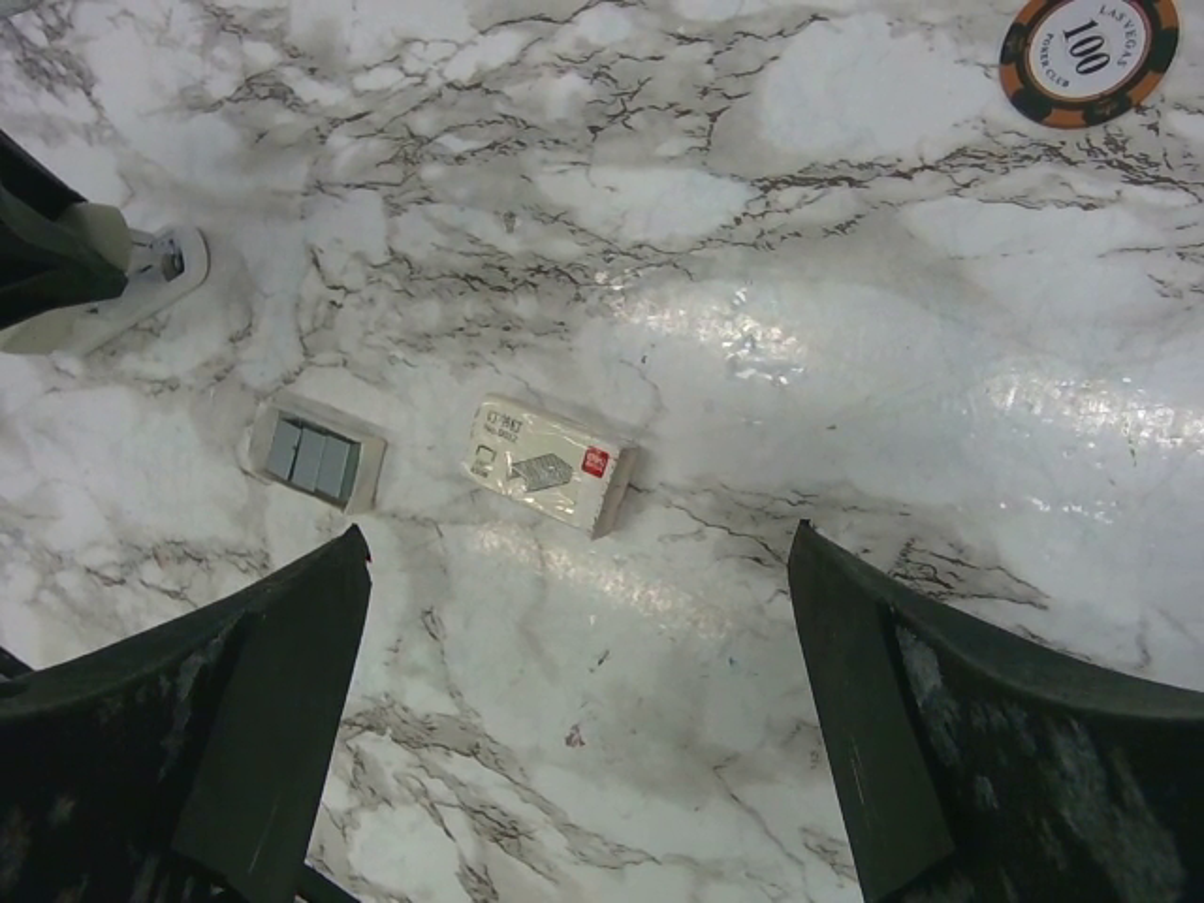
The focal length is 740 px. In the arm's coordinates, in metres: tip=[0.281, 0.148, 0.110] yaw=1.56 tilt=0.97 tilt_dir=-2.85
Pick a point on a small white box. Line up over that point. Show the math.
Small white box: pixel (533, 456)
Where the gripper would land: (707, 524)
Offset right in the image ≈ -0.054 m
Offset up in the image ≈ 0.022 m
Image right, in the arm's axes = (cos(yaw), sin(yaw)) = (cos(1.56), sin(1.56)) = (0.011, 1.000)
Image up, in the arm's axes = (-sin(yaw), cos(yaw)) = (-1.000, 0.011)
Move = offset right × image right + offset up × image up = -0.054 × (0.011, 1.000) + 0.022 × (-1.000, 0.011) = (-0.023, -0.054) m
Goal = tip + move = (0.281, 0.148) + (-0.023, -0.054) = (0.258, 0.094) m
Length of the move = √((-0.023)² + (-0.054)²) = 0.059 m
Already lined up (within 0.02 m)? 0.059 ≥ 0.02, so no
